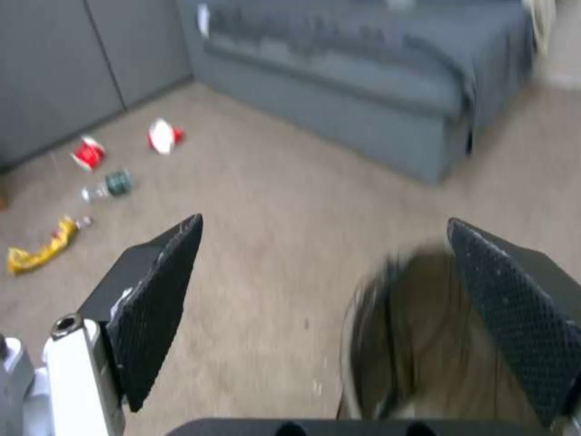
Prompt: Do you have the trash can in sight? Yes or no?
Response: Yes

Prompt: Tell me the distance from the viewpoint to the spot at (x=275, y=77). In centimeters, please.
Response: The spot at (x=275, y=77) sits about 112.3 centimeters away.

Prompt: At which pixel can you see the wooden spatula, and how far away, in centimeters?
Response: I can't find the wooden spatula in this picture.

